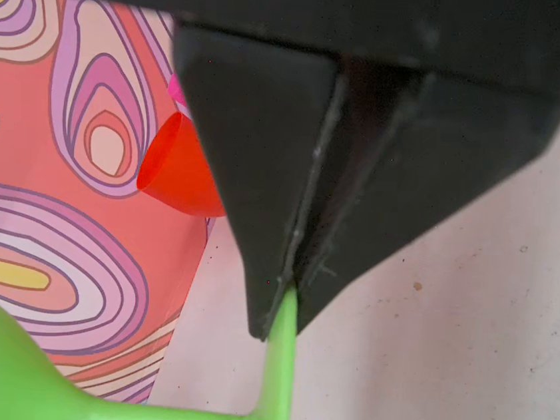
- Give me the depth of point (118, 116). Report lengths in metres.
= 0.651
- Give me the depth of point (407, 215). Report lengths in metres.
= 0.070
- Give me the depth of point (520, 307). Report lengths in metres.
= 0.286
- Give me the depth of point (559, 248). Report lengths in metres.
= 0.288
